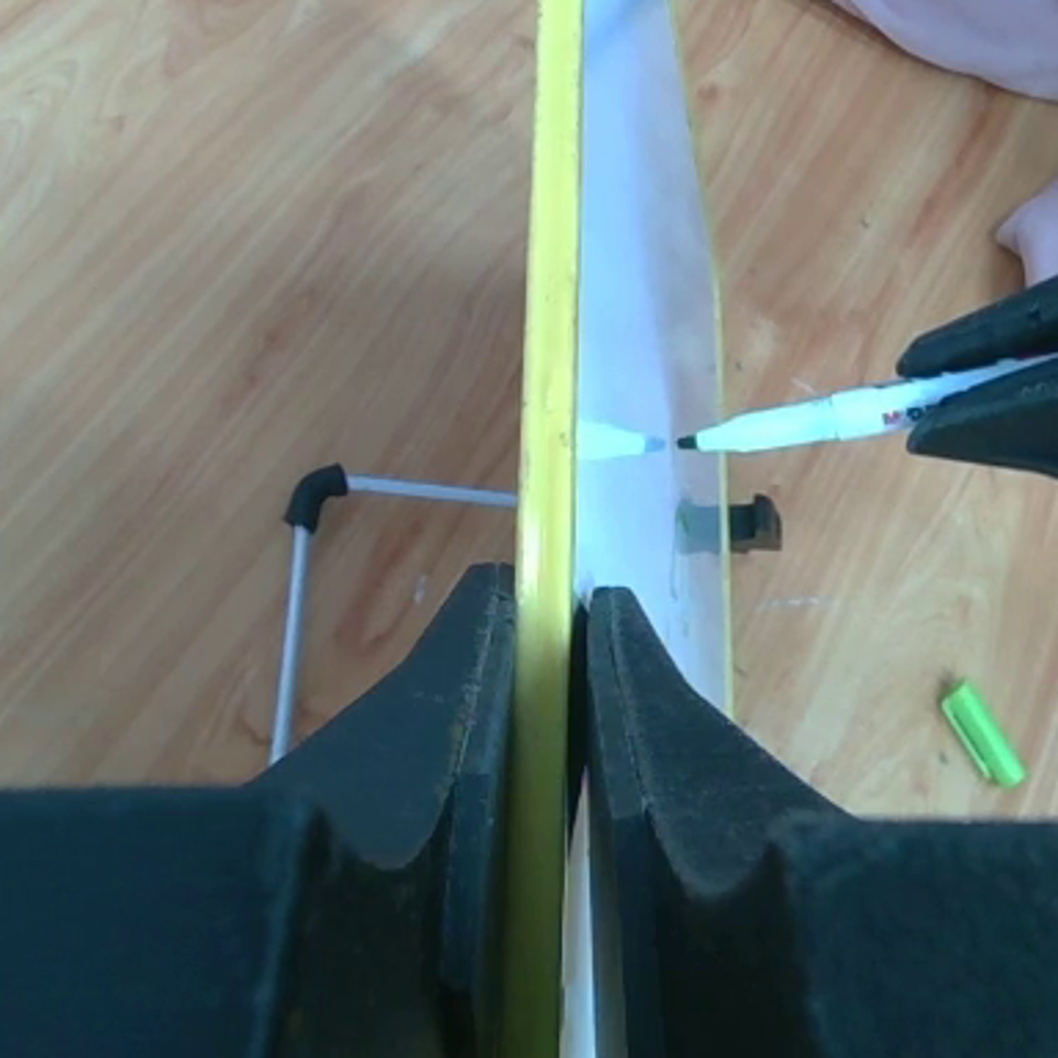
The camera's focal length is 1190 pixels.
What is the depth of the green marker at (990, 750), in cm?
43.2
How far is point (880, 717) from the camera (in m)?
0.437
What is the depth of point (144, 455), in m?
0.379
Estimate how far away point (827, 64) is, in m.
0.545
